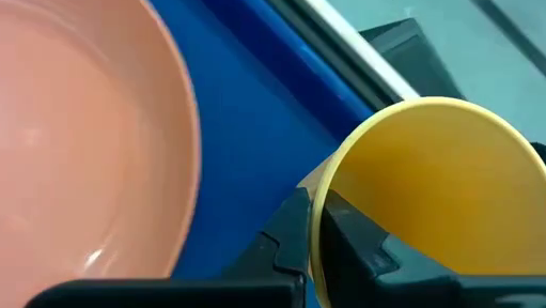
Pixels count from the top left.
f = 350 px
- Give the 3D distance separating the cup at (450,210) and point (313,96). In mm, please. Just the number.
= 127
